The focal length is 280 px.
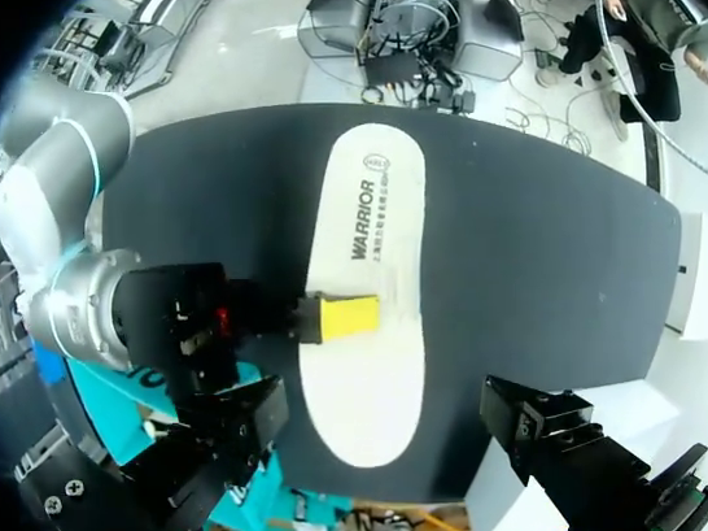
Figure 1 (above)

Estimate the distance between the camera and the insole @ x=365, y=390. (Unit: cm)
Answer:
As far as I can tell, the insole @ x=365, y=390 is 17.0 cm from the camera.
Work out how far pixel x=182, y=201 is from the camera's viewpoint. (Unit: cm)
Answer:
The range from the camera to pixel x=182, y=201 is 35.4 cm.
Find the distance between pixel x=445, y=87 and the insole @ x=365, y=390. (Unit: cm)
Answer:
Pixel x=445, y=87 and the insole @ x=365, y=390 are 105.5 cm apart.
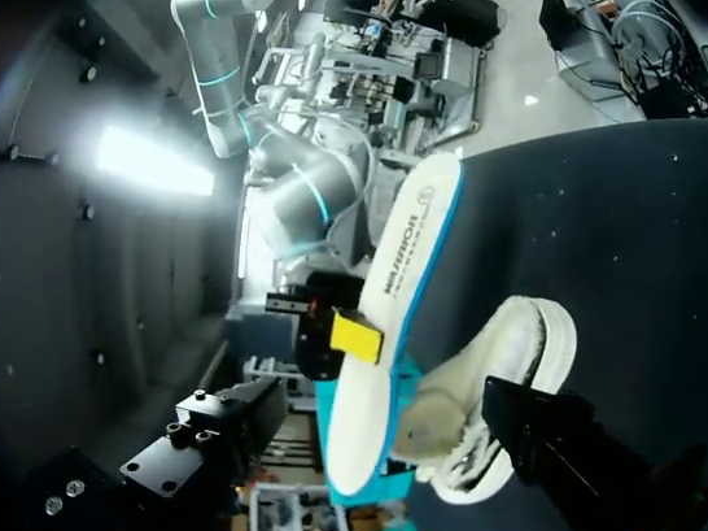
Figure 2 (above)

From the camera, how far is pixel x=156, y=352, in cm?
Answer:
The camera depth at pixel x=156, y=352 is 288.7 cm.
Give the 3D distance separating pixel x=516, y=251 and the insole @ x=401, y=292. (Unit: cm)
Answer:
The Euclidean distance from pixel x=516, y=251 to the insole @ x=401, y=292 measures 18.6 cm.
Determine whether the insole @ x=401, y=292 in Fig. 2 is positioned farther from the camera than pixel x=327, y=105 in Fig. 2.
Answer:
nope
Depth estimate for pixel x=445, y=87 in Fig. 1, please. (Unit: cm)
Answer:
Seen from the camera, pixel x=445, y=87 in Fig. 1 lies at a depth of 83.1 cm.
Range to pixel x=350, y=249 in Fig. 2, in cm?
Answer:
The distance between the camera and pixel x=350, y=249 in Fig. 2 comes out to 137.9 cm.
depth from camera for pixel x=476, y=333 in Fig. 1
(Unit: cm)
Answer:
Pixel x=476, y=333 in Fig. 1 has a depth from the camera of 32.7 cm.
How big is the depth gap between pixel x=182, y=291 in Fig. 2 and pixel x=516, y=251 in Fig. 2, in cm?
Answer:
Behind pixel x=516, y=251 in Fig. 2, at a greater camera distance, sits pixel x=182, y=291 in Fig. 2, by 338.9 cm.
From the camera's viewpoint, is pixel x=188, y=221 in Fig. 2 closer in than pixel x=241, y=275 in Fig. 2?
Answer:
yep
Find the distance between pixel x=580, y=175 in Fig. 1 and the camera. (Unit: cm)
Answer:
The distance between the lens and pixel x=580, y=175 in Fig. 1 is 27.4 cm.
